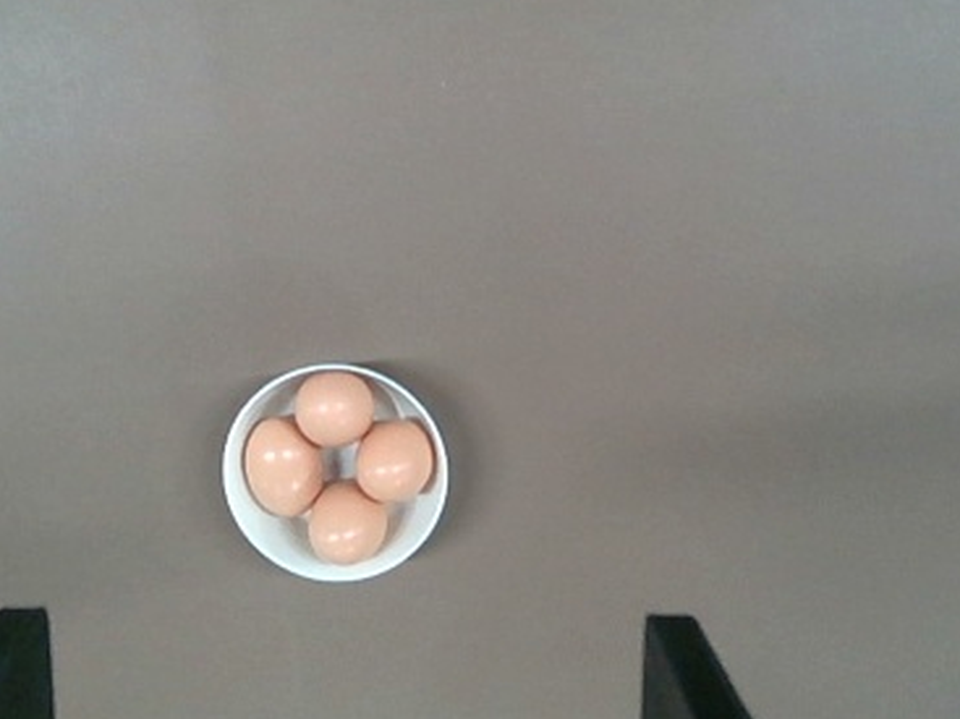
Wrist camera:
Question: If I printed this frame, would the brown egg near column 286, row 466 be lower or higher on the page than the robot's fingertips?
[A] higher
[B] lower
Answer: [A] higher

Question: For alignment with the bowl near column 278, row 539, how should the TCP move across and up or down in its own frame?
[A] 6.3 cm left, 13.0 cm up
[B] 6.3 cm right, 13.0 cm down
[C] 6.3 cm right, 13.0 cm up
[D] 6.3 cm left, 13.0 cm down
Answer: [D] 6.3 cm left, 13.0 cm down

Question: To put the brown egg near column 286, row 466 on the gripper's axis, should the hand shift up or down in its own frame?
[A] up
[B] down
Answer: [B] down

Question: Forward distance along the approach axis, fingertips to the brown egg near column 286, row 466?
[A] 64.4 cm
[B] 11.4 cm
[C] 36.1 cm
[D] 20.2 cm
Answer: [C] 36.1 cm

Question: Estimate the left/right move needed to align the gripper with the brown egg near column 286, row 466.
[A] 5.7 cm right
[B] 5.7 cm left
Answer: [B] 5.7 cm left

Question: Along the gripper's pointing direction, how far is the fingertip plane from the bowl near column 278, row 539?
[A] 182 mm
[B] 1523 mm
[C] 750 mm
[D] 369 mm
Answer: [D] 369 mm

